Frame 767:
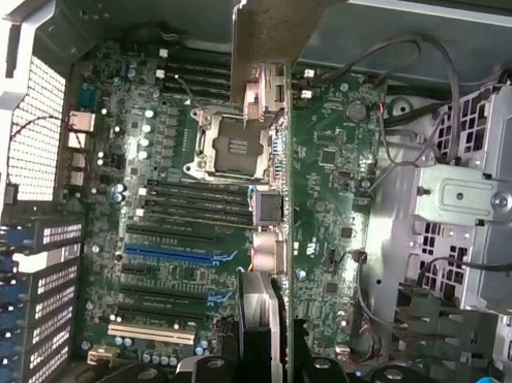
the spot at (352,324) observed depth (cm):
41.8
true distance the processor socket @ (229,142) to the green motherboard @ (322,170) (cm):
9.8
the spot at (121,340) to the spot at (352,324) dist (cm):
23.6
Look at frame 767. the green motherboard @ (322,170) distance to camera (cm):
42.1
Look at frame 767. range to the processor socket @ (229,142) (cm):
41.2
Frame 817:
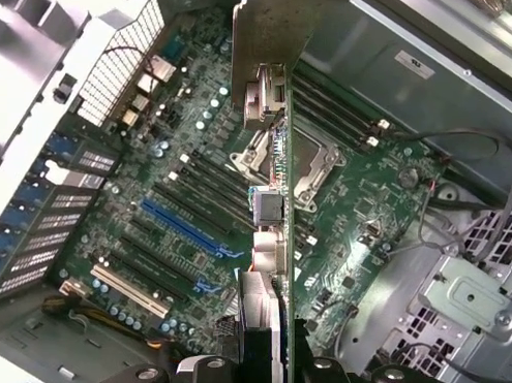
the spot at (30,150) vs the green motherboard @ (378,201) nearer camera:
spot at (30,150)
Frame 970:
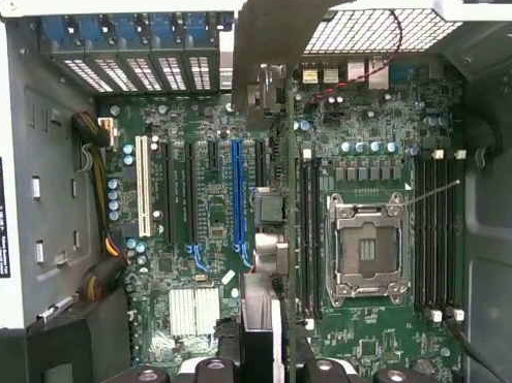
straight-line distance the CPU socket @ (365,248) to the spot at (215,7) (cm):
24.4
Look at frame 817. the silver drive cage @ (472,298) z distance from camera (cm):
34.7
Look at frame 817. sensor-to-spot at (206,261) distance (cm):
40.9
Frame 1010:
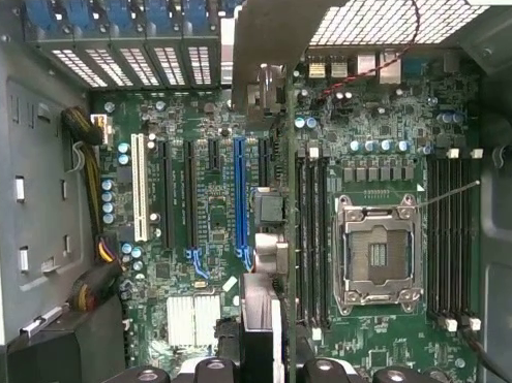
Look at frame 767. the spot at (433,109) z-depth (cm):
44.6
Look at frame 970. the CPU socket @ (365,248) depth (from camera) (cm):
36.9
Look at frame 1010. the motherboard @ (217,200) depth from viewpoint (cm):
33.9
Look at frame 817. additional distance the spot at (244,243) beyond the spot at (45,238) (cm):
7.2
